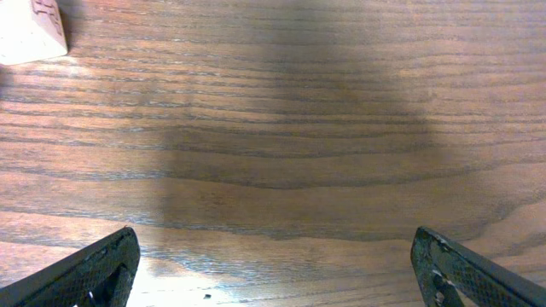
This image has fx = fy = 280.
[request] How would the gripper need to translate, in its own coordinates, for its tips to touch the pale printed cube located at (x=32, y=41)?
[reply] left 11.2 cm; up 6.5 cm; forward 6.7 cm
